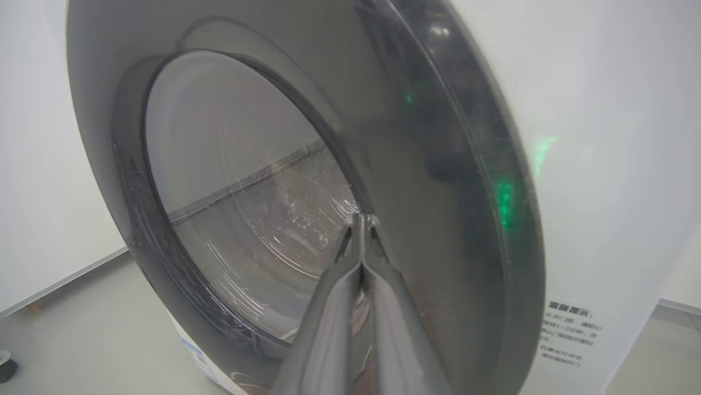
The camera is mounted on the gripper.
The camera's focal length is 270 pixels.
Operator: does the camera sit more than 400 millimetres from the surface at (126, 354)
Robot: yep
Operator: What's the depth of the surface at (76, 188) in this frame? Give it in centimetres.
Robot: 75 centimetres
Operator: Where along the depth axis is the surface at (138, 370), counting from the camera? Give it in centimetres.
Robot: 59 centimetres
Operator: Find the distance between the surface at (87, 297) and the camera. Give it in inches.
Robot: 32 inches
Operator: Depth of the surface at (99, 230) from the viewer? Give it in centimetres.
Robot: 83 centimetres
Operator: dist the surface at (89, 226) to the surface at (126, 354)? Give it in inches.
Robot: 17 inches
